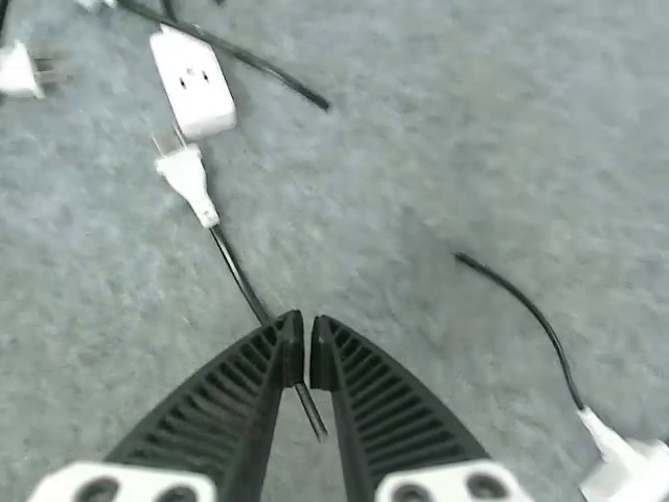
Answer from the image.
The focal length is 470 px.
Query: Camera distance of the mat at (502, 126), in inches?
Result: Roughly 11.9in from the viewpoint.
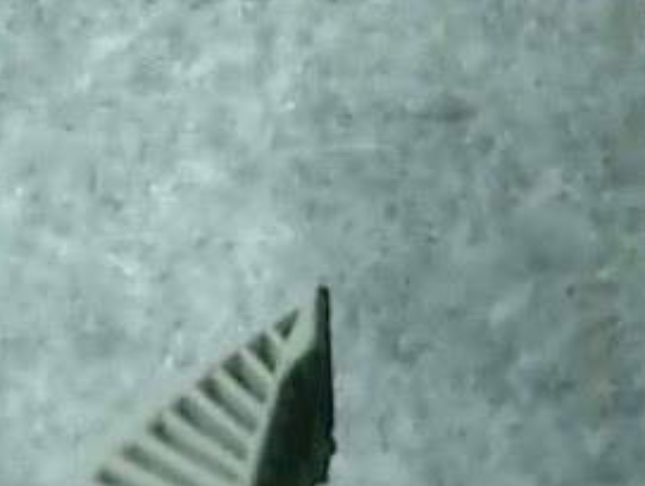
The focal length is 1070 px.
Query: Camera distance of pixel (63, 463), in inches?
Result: Roughly 5.7in from the viewpoint.
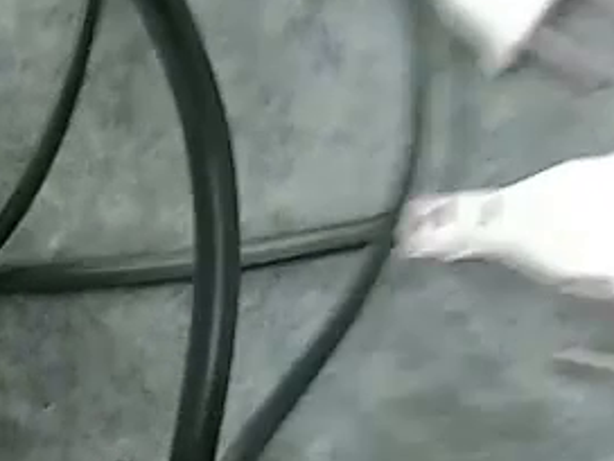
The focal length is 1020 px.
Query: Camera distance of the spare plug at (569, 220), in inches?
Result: Roughly 6.5in from the viewpoint.
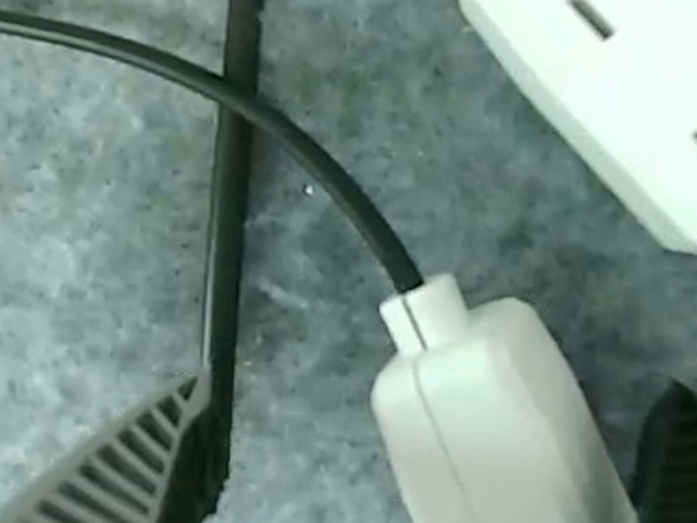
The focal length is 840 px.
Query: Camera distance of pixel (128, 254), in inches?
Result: Roughly 5.3in from the viewpoint.
